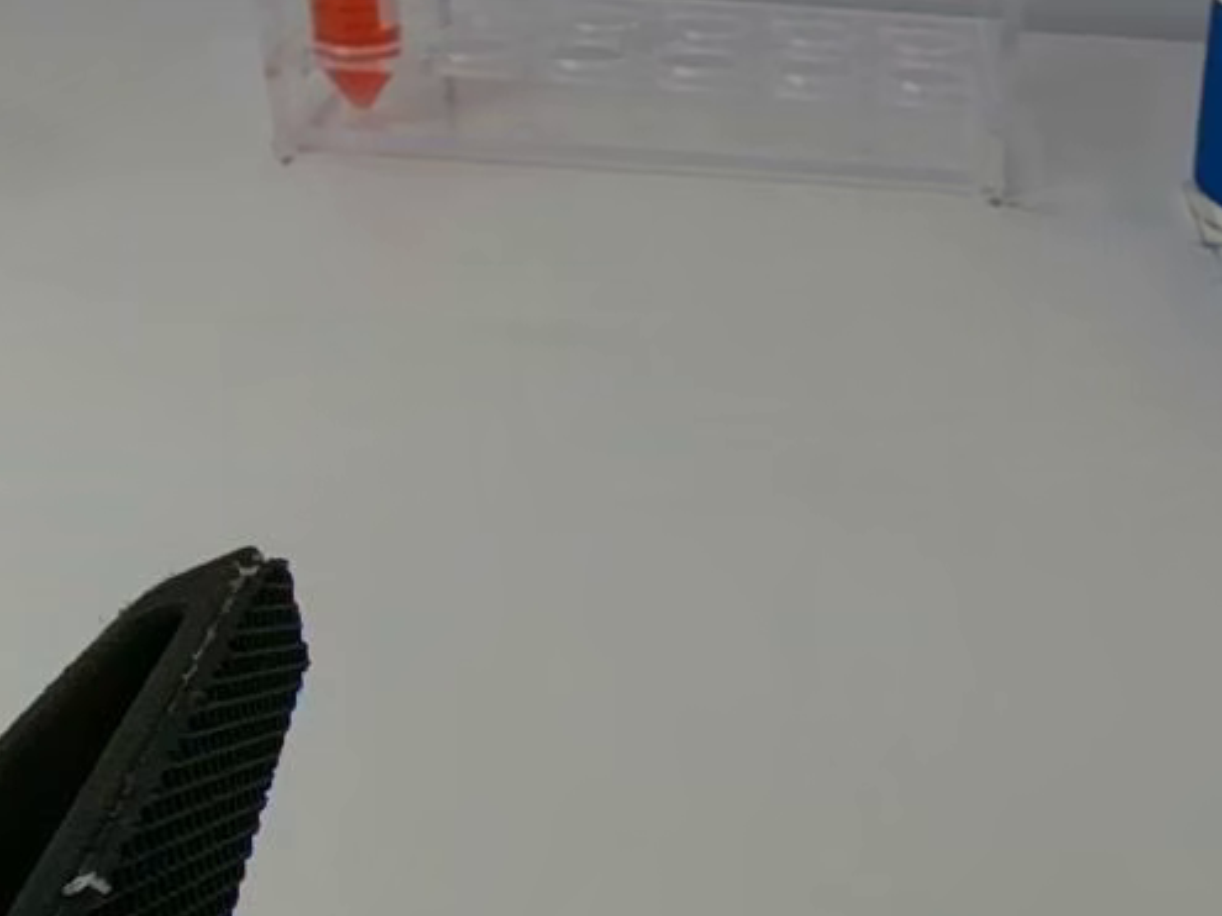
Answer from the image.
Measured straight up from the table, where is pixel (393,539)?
About 0.0 inches.
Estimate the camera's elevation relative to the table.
About 8.4 inches.
